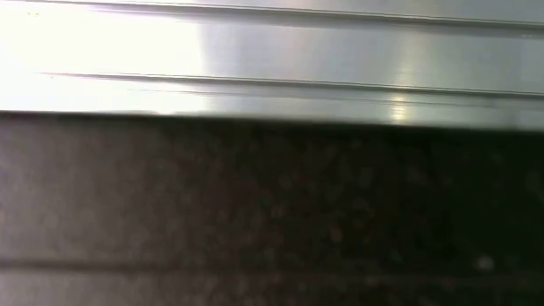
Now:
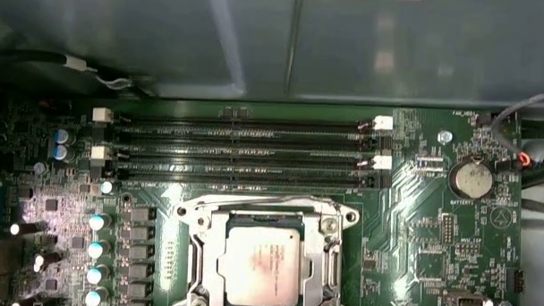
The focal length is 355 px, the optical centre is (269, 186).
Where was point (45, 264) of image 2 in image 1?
out of view
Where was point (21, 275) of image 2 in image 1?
out of view
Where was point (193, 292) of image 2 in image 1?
out of view
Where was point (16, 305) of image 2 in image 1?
out of view
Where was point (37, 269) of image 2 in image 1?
out of view
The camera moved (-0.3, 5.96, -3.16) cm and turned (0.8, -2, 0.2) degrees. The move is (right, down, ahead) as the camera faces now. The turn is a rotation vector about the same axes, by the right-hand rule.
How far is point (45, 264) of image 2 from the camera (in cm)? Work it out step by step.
Same point in image 1: out of view, so can't triangulate
Depth by eye ≈ 18.9 cm
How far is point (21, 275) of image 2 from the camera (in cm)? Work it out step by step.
Same point in image 1: out of view, so can't triangulate
Depth by eye ≈ 19.8 cm
